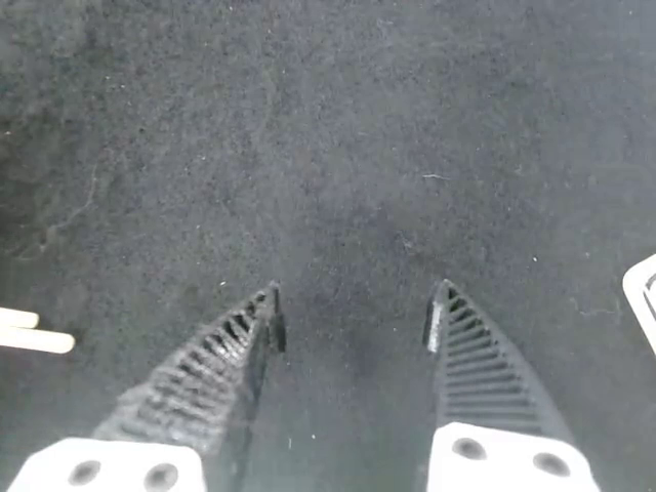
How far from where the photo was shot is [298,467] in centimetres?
15.1

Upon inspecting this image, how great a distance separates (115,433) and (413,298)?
0.345 ft

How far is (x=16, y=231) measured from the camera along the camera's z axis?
15.0cm

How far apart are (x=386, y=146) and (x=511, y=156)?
1.82 inches

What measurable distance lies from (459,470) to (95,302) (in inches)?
4.86

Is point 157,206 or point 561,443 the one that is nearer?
point 561,443

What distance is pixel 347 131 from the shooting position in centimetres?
16.5

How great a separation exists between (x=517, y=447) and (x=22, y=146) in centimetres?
16.5

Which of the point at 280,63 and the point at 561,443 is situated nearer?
the point at 561,443

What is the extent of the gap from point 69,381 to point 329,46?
14.2cm

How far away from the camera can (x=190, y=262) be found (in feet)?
0.508

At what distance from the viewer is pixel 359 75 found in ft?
0.551

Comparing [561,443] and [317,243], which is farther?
[317,243]

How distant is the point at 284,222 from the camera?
0.159 m

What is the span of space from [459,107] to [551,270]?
67 mm

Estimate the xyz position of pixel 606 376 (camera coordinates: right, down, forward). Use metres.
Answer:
(0.099, 0.048, 0.163)

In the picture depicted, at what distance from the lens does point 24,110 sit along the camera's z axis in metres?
0.155

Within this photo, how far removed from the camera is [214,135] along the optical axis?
16.0 cm

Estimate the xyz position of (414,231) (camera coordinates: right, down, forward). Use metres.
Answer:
(0.033, -0.003, 0.164)

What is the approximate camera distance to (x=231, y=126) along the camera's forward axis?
16.1cm

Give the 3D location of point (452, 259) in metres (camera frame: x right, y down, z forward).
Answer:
(0.046, 0.007, 0.164)
